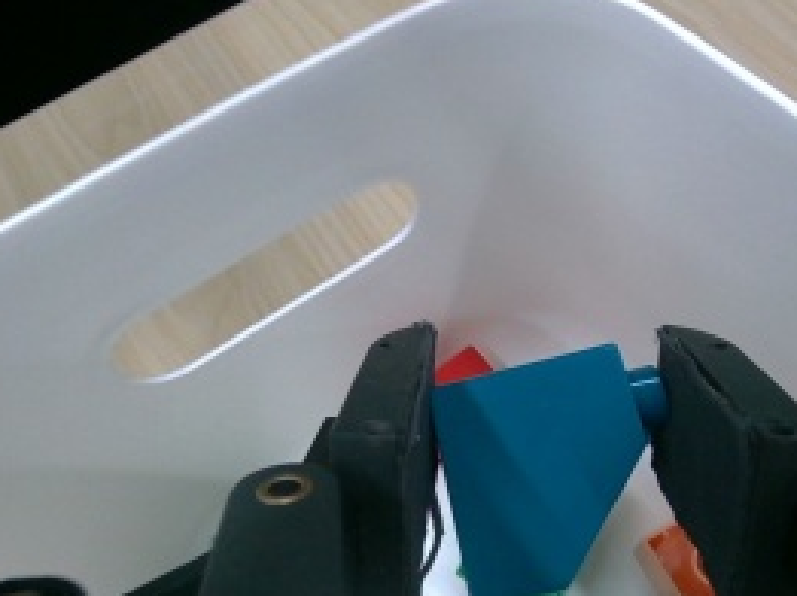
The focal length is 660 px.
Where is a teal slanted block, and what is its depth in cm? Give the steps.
Location: (539, 436)
Edges: (452, 497), (636, 456)
Apparent size = √((636 − 452)² + (497 − 456)²) = 189 px
Actual size ≈ 2.6 cm
Depth = focal length × actual size / apparent size = 660 × 2.6 / 189 = 9.1 cm
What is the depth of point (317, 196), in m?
0.152
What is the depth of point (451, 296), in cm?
21.5
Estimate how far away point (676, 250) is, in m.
0.161
